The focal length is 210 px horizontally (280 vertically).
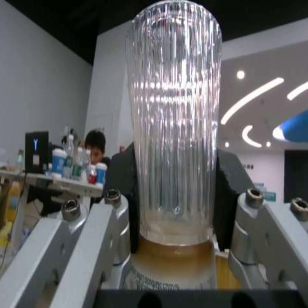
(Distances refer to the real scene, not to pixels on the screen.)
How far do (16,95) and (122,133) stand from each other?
2.32m

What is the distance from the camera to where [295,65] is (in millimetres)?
3575

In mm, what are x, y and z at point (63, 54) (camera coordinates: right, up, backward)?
(-2012, 1656, -4577)

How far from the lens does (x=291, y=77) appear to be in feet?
12.64

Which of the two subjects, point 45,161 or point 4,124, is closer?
point 45,161

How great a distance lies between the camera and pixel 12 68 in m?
3.84

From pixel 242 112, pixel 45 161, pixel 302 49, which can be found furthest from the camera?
pixel 242 112

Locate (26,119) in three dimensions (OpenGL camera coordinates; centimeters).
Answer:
(-247.7, 49.7, -400.1)

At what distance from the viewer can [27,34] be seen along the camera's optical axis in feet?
13.27

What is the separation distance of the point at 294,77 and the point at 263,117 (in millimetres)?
1360

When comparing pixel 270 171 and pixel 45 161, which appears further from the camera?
pixel 270 171

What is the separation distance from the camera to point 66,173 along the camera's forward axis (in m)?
1.31

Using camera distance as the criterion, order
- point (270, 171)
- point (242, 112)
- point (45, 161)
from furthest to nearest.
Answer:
point (270, 171) → point (242, 112) → point (45, 161)

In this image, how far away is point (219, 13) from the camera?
363.3 centimetres

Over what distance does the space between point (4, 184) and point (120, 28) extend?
2.62 m

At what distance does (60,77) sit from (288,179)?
6.39 metres

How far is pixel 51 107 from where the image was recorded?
14.340ft

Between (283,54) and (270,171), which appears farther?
(270,171)

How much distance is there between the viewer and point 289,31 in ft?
10.66

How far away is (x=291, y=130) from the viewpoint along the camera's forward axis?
538.3cm

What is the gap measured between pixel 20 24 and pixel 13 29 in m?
0.15

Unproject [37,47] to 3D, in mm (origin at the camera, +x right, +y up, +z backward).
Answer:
(-2359, 1617, -4171)

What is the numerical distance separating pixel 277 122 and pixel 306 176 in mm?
1676
